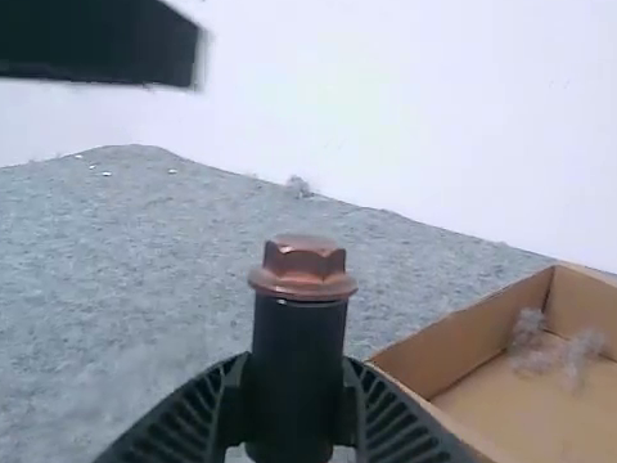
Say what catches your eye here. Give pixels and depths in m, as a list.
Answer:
- copper bolt (301, 269): 0.112 m
- black sleeve (293, 371): 0.113 m

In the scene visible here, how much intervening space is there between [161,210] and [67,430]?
0.297 m

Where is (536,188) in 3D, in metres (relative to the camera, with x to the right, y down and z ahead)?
(0.190, -0.036, 0.479)

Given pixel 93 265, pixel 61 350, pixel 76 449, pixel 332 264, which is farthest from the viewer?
pixel 93 265

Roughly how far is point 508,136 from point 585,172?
0.222ft

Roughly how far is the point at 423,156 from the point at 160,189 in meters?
0.264

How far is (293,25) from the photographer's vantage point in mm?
582

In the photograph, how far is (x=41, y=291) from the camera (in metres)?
0.356

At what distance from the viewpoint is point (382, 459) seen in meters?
0.093

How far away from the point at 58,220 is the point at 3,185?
14.5 cm

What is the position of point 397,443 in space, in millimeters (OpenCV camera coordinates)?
(15, 35, 95)

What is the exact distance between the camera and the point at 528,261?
1.539ft

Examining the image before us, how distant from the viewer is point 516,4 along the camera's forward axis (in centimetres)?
44.7

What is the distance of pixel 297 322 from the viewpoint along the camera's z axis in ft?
0.363

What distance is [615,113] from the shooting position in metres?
0.428

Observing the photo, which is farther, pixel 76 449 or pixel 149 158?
pixel 149 158

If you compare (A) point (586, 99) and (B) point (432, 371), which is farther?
(A) point (586, 99)

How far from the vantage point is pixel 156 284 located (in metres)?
0.370
